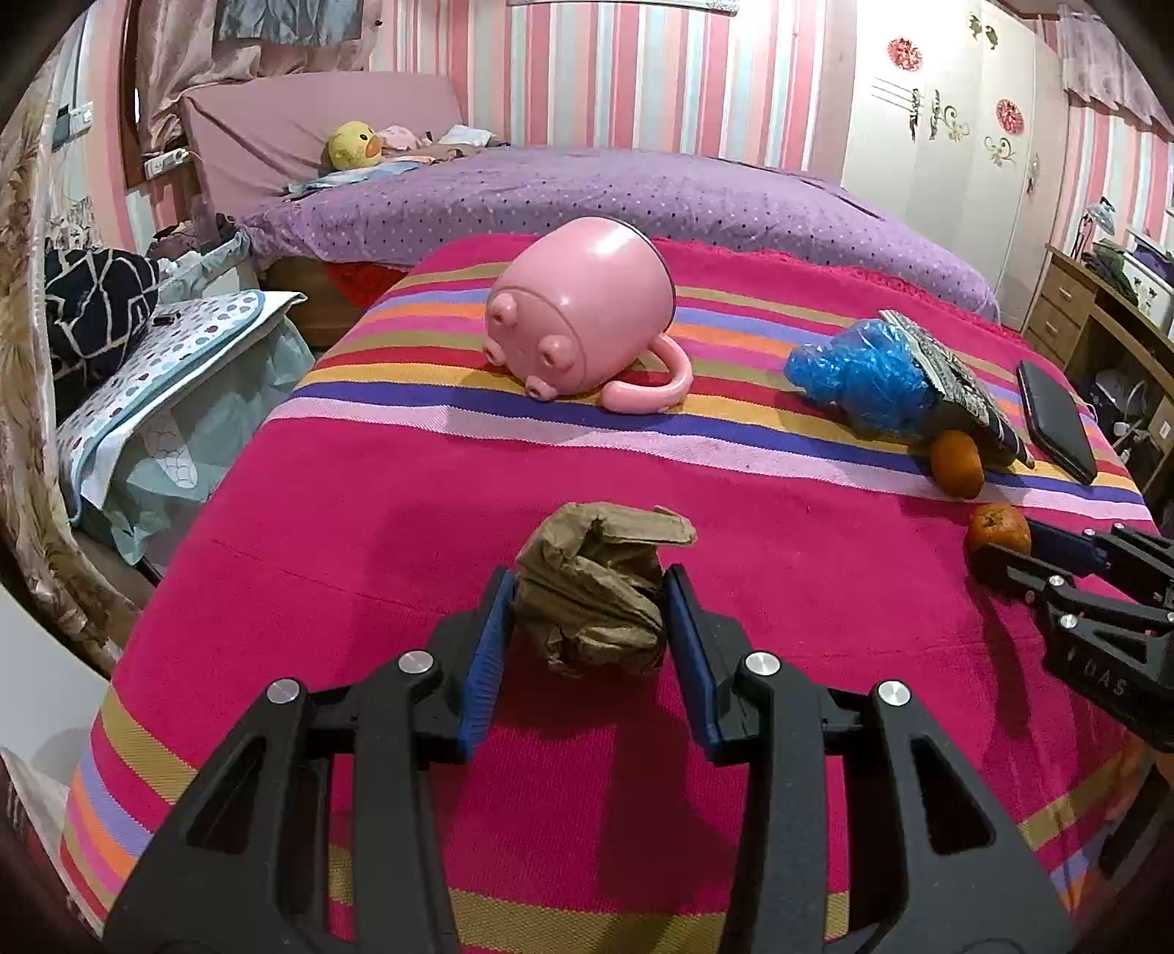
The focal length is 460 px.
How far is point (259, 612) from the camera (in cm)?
12.0
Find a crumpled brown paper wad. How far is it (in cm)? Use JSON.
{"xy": [599, 591], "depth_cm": 9.8}
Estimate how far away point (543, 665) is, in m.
0.12
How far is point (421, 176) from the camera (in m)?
1.11
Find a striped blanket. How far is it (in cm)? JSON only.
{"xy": [366, 529], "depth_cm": 15.0}
